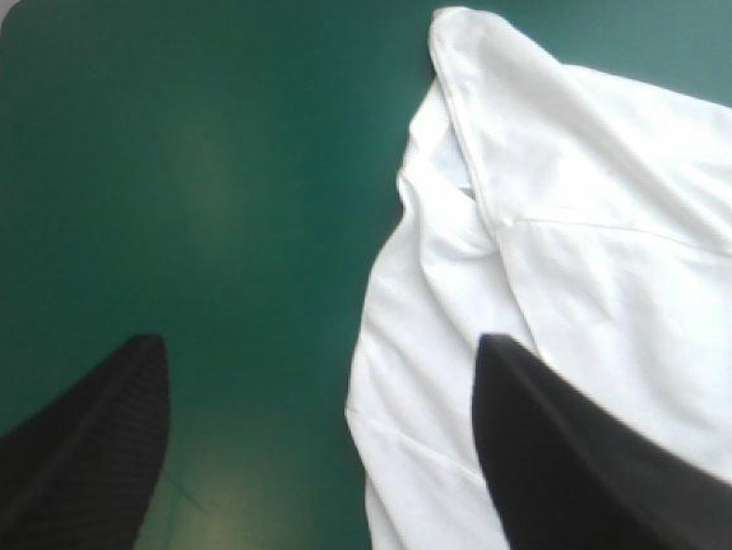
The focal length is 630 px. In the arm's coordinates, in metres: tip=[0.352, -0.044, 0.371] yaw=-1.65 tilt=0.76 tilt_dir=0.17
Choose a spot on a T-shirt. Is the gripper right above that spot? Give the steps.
T-shirt: pixel (579, 232)
Going straight down, the gripper lands at: (435, 428)
Error right in the picture ≈ 0.097 m
Error up in the picture ≈ 0.108 m
Picture right, in the arm's axes = (cos(yaw), sin(yaw)) = (cos(-1.65), sin(-1.65)) = (-0.079, -0.997)
Picture up, in the arm's axes = (-sin(yaw), cos(yaw)) = (0.997, -0.079)
Move = error right · picture right + error up · picture up = 0.097 · (-0.079, -0.997) + 0.108 · (0.997, -0.079) = (0.100, -0.105) m
Target = tip + move = (0.352, -0.044) + (0.100, -0.105) = (0.452, -0.149) m
Length of the move = √(0.100² + (-0.105)²) = 0.145 m
Lined up (within 0.02 m)? 0.145 ≥ 0.02, so no
